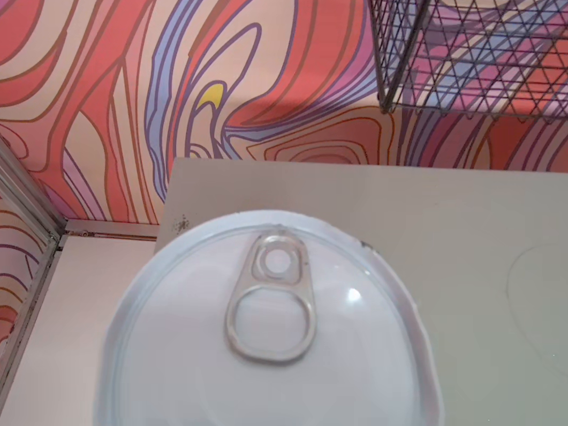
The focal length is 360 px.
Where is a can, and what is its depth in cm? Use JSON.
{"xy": [265, 366], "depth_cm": 7.9}
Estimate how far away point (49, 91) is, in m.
0.419
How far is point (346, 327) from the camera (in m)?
0.083
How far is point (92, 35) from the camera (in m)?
0.361
